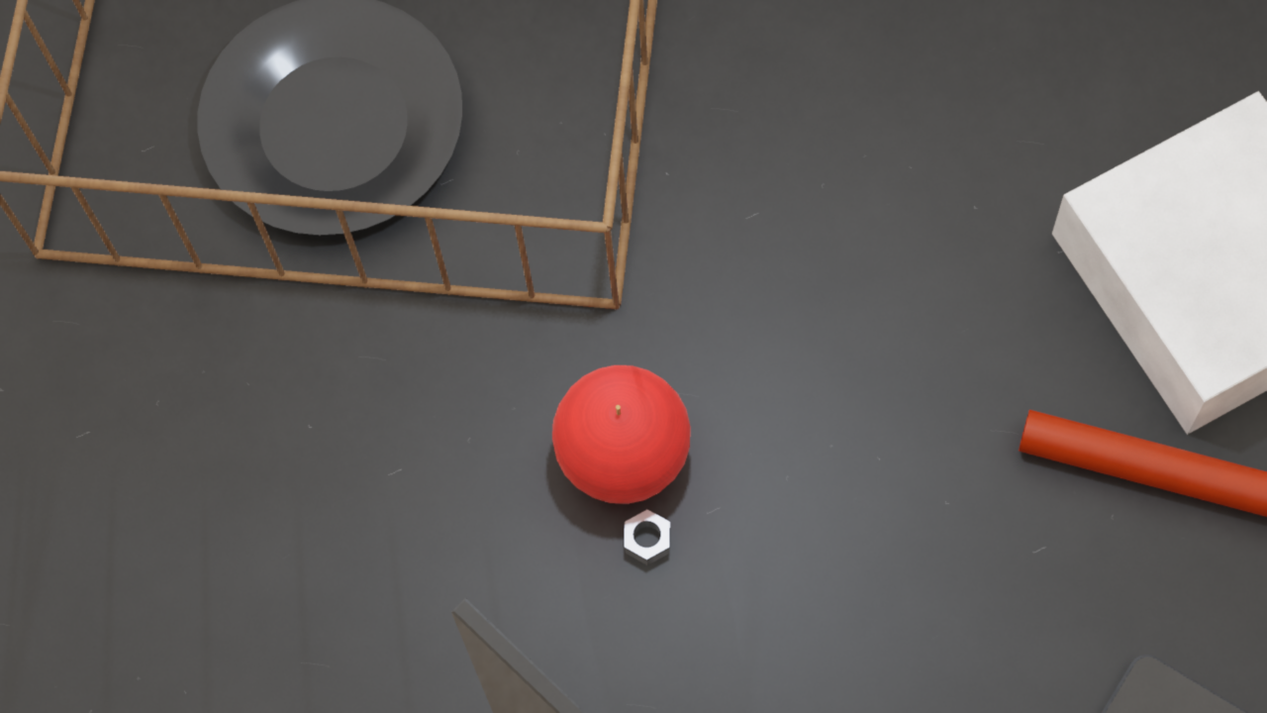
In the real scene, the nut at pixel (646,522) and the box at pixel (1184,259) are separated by 34 cm, point to point.
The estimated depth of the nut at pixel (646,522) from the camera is 143 cm.
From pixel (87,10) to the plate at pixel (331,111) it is 17 cm.
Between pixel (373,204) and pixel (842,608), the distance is 35 cm.
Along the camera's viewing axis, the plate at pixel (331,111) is 154 cm out.
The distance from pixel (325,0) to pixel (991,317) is 46 cm.
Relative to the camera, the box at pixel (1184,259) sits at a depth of 142 cm.
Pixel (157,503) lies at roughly 145 cm from the camera.
